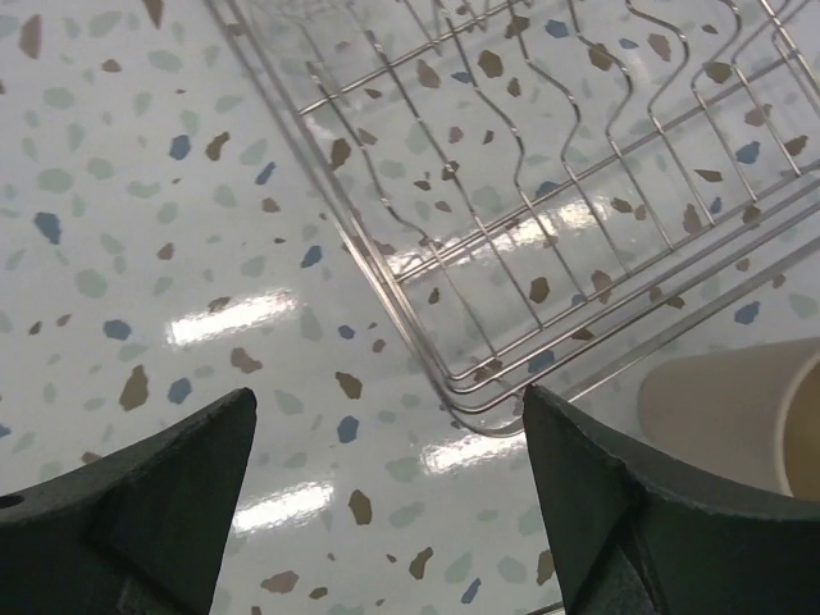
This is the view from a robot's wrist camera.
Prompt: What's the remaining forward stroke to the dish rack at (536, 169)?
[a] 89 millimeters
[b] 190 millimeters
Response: [b] 190 millimeters

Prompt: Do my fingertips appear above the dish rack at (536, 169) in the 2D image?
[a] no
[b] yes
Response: [a] no

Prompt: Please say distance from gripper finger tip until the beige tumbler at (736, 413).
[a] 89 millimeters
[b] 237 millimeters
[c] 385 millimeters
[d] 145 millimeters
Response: [d] 145 millimeters

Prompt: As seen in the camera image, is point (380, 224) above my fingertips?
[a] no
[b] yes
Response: [b] yes

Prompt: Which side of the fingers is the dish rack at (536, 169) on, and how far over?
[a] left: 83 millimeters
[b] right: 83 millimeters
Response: [b] right: 83 millimeters

